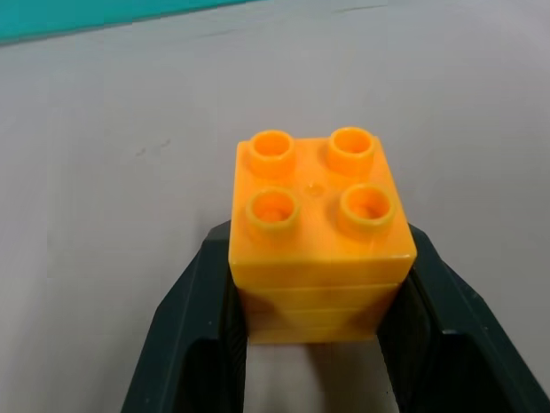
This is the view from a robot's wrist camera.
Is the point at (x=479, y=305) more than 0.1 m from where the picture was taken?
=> no
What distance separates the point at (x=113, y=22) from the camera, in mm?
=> about 204 mm
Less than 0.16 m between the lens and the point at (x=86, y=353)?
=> yes
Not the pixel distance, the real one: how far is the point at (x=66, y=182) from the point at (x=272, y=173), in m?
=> about 0.090 m
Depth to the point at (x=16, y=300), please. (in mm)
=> about 95 mm
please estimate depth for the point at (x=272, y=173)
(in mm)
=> about 72 mm
